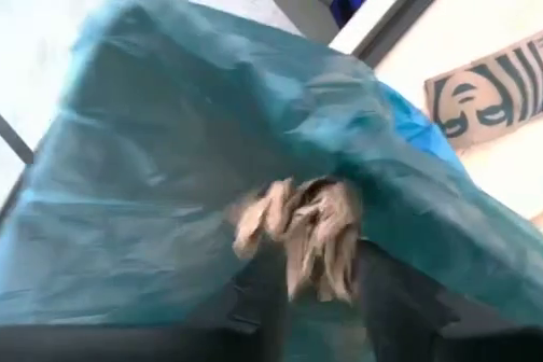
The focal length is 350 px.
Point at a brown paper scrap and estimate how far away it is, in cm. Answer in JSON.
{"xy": [520, 84], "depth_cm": 27.0}
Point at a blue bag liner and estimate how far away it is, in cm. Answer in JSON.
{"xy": [113, 268], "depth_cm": 11.7}
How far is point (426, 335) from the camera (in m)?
0.062
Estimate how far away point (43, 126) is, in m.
1.419
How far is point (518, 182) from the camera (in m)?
0.278
